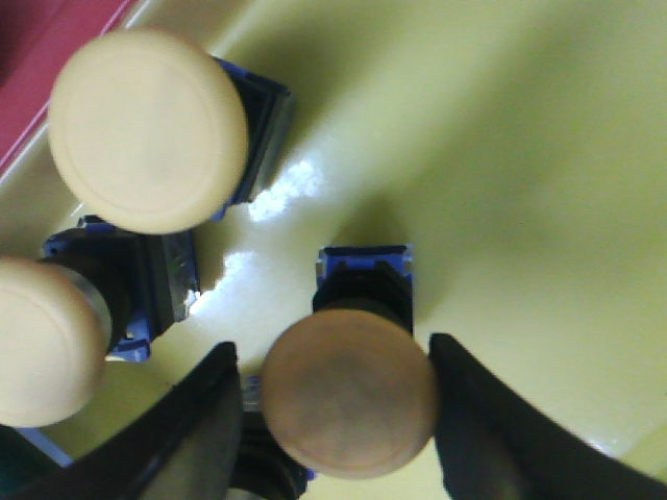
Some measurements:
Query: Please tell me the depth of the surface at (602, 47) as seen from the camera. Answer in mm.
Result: 161 mm
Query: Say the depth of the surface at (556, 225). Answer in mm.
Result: 174 mm
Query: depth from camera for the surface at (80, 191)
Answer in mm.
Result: 104 mm
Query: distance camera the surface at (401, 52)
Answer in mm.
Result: 166 mm
